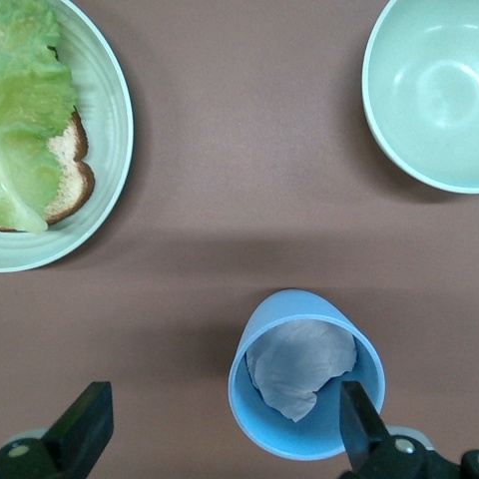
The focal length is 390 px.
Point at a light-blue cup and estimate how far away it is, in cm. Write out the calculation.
Position in the image: (309, 439)
Opposite edges: (248, 436), (350, 323)
Apparent size = sqrt((350 - 248)**2 + (436 - 323)**2) = 152 px
Actual size ~ 7.9 cm
Distance from the camera = focal length * actual size / apparent size = 390 * 7.9 / 152 = 20.3 cm
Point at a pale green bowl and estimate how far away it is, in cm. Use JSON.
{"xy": [464, 82], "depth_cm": 25.9}
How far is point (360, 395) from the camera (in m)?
0.135
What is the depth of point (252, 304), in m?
0.294
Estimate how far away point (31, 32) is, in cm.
24.4
